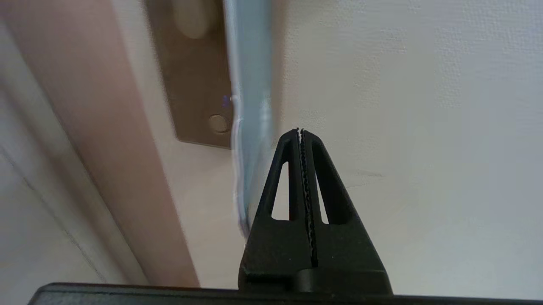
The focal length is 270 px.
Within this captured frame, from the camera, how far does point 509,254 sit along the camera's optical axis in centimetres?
21.4

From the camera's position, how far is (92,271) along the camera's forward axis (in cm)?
59.9

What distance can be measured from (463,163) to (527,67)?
0.065m

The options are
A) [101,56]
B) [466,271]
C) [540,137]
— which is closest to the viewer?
[540,137]

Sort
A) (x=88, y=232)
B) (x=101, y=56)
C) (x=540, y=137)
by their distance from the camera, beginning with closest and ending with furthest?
(x=540, y=137)
(x=101, y=56)
(x=88, y=232)

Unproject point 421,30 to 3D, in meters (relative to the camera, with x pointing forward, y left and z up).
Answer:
(0.143, -0.079, 0.064)

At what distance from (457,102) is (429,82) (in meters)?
0.021

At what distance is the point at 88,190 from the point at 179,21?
54.8cm

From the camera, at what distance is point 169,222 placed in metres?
0.592

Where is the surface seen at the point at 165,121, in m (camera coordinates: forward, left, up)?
(0.225, 0.085, 0.025)

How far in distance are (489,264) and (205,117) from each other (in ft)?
0.851

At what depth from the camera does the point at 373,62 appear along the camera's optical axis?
0.158m

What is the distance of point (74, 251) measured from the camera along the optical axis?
1.798ft

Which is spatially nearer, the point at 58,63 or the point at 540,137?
the point at 540,137

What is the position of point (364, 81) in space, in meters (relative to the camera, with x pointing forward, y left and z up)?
(0.166, -0.057, 0.043)

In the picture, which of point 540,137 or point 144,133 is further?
point 144,133

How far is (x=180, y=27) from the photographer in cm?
15.7

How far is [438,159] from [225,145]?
0.147 metres

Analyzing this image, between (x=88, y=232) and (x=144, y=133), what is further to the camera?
(x=88, y=232)

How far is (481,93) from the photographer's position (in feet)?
0.499

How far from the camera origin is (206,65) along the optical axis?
165 mm

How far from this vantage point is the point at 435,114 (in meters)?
0.166

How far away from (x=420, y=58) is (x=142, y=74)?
0.184m
